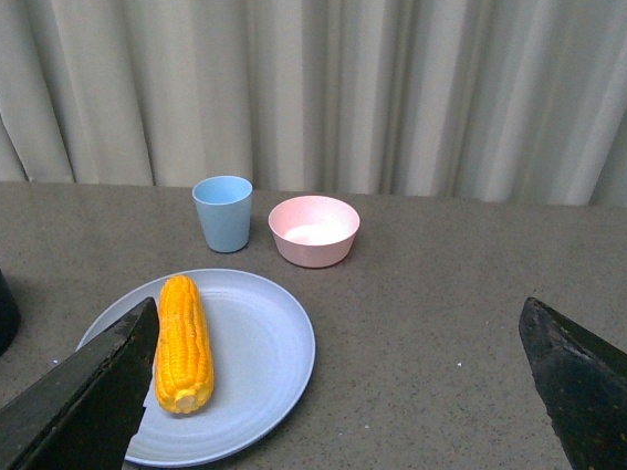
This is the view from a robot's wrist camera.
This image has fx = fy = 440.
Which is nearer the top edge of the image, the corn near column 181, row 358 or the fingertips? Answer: the fingertips
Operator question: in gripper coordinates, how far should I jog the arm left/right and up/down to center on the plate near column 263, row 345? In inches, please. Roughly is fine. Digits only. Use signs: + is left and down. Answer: [2, 11]
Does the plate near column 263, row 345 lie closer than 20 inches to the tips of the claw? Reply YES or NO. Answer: YES
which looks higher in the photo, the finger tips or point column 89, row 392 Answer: the finger tips
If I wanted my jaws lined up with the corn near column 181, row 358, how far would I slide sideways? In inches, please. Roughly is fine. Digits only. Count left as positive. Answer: 4
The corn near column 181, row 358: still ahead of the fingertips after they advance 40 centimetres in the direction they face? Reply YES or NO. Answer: NO
